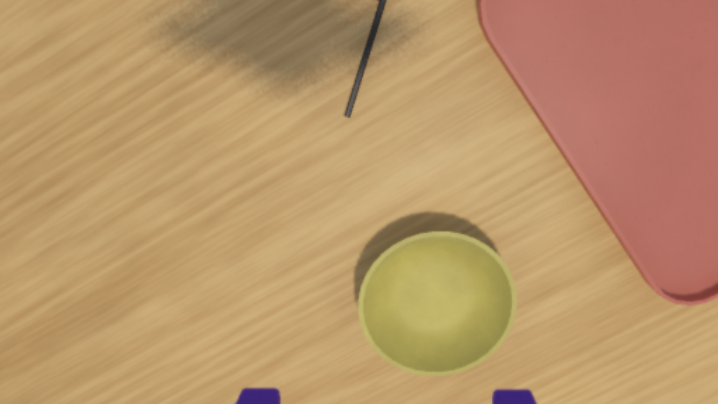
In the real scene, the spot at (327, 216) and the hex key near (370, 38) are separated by 11cm, point to point.
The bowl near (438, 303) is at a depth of 35cm.
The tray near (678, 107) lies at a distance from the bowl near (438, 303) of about 19cm.
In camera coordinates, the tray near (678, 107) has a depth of 32cm.
